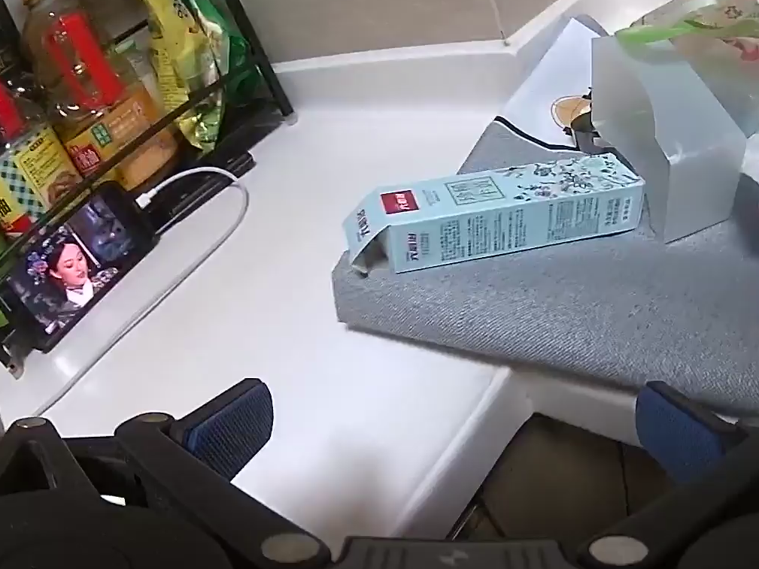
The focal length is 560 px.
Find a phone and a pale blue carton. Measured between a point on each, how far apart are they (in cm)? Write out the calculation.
Phone: pixel (82, 255), depth ≈ 42.2 cm
Pale blue carton: pixel (520, 207), depth ≈ 26.4 cm
Difference across the image ≈ 36.9 cm
Depth difference = 42.2 − 26.4 = 15.8 cm
Total distance = √(difference across the image² + depth difference²) = √(36.9² + 15.8²) = 40.1 cm
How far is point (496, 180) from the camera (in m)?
0.283
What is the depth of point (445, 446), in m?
0.228
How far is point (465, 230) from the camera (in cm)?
26.4
